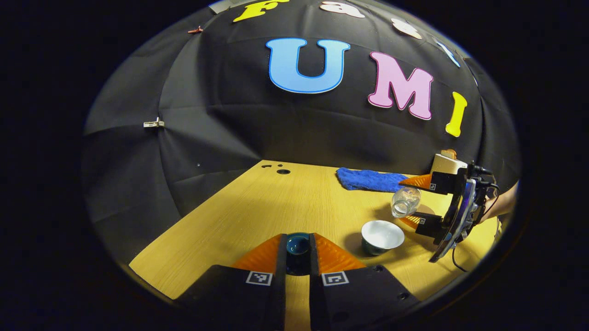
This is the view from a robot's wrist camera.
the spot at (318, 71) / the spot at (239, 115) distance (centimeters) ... 39
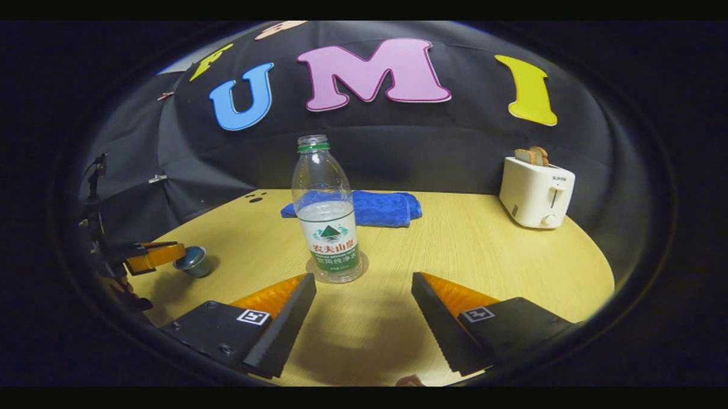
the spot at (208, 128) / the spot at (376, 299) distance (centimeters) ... 90
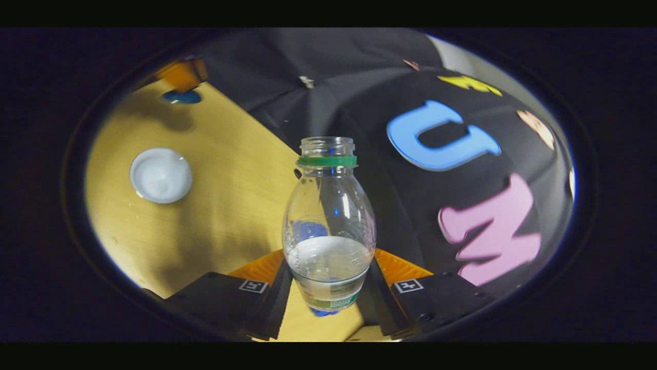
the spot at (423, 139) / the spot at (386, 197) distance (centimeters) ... 27
